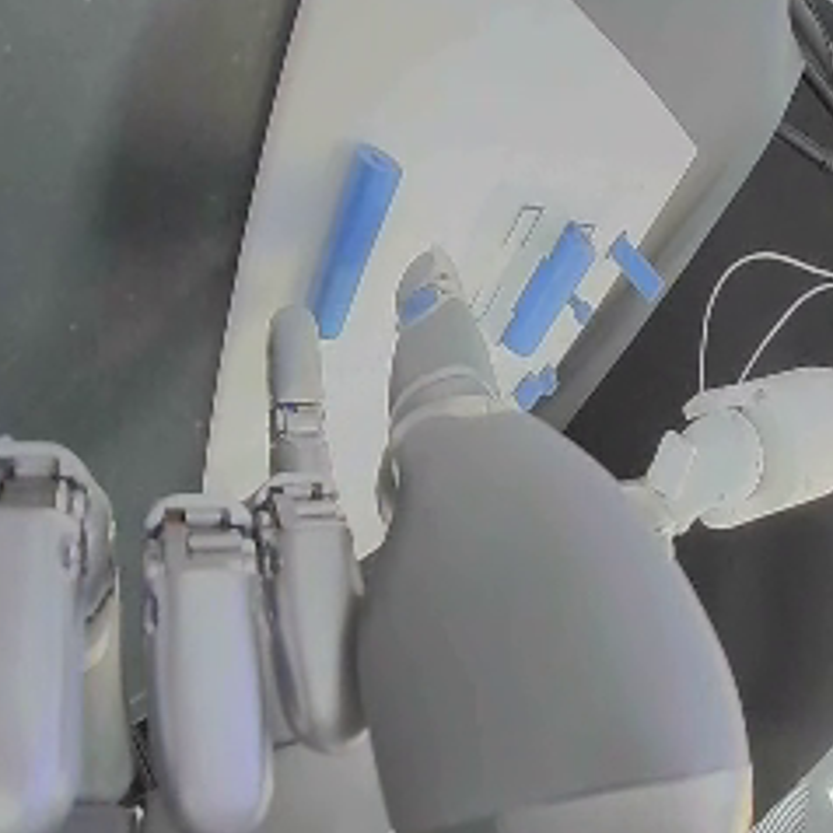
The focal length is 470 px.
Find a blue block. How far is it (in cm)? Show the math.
Pixel: (572, 257)
Edges: (509, 349), (587, 233)
Apparent span = √((587 - 509)² + (349 - 233)²) = 140 px
True span ≈ 6.4 cm
Depth = focal length × true span / apparent span = 470 × 6.4 / 140 = 21.5 cm
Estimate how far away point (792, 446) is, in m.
0.370
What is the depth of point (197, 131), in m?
0.094
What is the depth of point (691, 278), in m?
0.679
